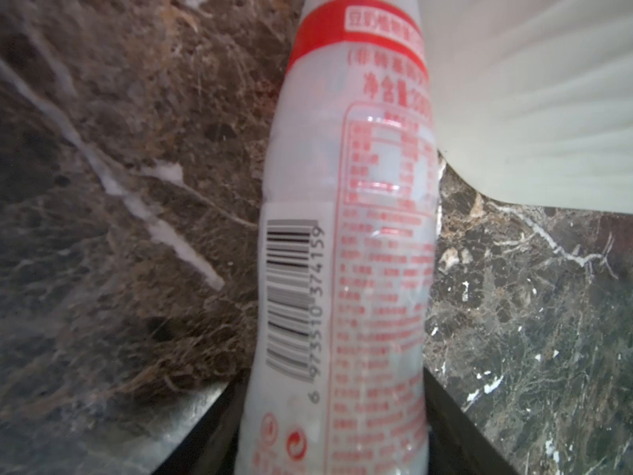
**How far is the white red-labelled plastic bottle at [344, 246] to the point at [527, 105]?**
8.4 centimetres

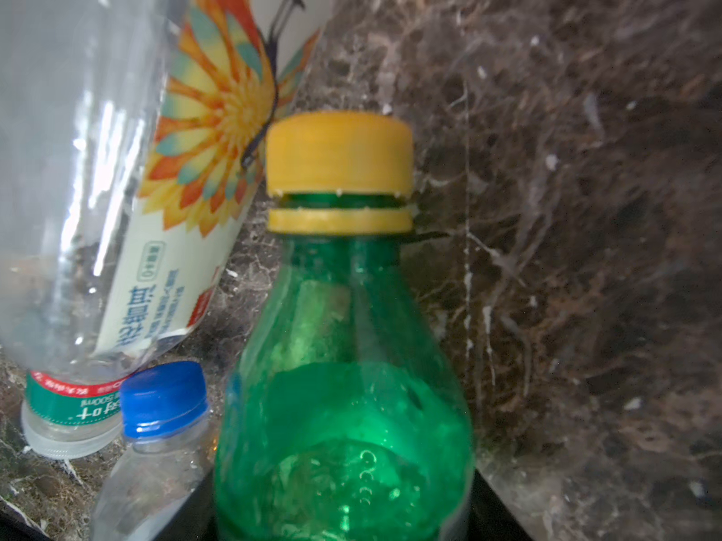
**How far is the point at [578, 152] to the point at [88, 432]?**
20.6 centimetres

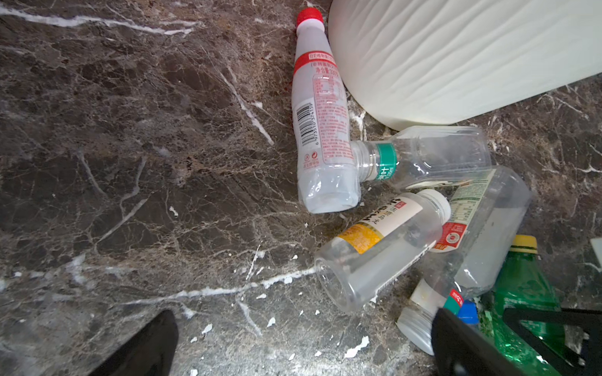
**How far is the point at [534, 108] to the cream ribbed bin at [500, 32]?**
38.9 centimetres

